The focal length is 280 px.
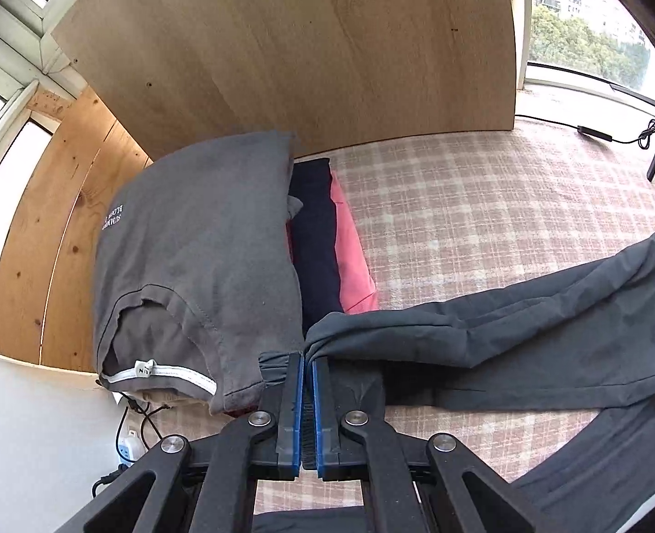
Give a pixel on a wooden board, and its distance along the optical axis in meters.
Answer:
(295, 55), 0.268 meters

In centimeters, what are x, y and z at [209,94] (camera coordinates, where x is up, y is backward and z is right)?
(24.0, -30.8, -15.5)

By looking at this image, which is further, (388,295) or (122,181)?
(122,181)

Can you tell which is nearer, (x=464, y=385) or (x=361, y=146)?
(x=464, y=385)

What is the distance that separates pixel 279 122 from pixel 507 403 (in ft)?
1.396

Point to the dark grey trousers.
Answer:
(520, 344)

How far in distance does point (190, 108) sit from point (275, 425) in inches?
16.40

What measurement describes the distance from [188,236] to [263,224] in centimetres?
6.6

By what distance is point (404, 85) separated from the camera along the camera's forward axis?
29.2cm

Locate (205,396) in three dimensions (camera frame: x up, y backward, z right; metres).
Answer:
(-0.094, -0.173, -0.087)

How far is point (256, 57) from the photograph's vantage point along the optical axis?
0.877 feet

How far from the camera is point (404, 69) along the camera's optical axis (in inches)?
10.72

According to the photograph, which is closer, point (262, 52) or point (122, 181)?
point (262, 52)

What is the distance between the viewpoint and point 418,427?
215 millimetres

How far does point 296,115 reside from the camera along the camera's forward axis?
1.128 feet

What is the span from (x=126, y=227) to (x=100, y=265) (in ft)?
0.168

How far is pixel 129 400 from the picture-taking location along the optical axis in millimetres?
322

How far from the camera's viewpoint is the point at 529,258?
23.5cm

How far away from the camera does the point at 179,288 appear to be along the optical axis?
0.190 meters
